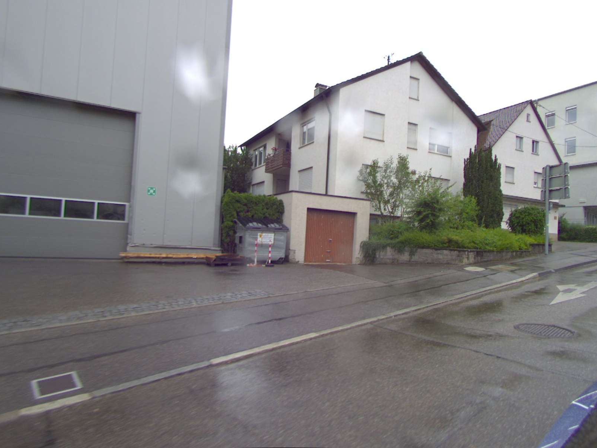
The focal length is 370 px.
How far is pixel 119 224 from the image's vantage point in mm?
12826

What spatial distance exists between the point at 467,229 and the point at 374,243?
378 cm

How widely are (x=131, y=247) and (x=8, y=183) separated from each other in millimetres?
4127

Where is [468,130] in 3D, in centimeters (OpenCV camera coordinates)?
(1037, -551, 2286)

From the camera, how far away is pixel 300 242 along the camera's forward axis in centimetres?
1455

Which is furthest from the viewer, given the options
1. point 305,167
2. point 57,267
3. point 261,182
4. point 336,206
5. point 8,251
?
point 261,182

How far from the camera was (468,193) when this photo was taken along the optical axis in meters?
21.0

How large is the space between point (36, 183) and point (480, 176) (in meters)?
20.4

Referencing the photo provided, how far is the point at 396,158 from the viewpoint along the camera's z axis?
1999cm

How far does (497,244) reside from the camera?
47.2ft

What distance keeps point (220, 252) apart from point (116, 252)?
3.59m

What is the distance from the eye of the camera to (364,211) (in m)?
16.0

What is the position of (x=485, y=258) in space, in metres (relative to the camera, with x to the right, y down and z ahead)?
(6.78, 1.21, 13.69)

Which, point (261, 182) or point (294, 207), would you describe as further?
point (261, 182)

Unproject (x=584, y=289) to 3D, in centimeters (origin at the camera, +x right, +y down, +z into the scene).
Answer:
(705, 154, 939)

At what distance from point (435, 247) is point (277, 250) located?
18.7 ft

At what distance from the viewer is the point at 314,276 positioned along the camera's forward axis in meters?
9.88

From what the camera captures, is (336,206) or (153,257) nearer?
(153,257)

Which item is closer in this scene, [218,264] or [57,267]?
[57,267]

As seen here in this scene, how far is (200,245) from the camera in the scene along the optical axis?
13651 millimetres

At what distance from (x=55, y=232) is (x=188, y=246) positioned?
4.27 m

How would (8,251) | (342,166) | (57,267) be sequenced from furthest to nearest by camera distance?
(342,166), (8,251), (57,267)

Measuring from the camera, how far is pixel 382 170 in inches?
772
